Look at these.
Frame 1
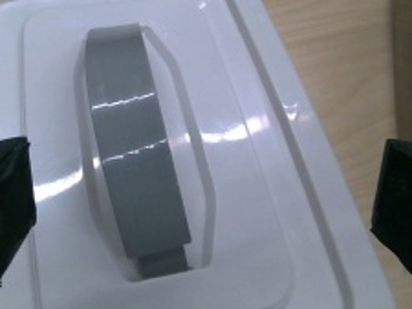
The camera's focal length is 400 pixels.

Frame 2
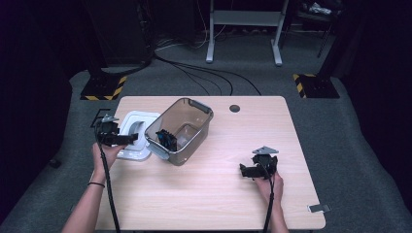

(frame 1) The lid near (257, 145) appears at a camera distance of 7.3 in.
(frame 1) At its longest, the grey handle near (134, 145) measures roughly 3.9 in.
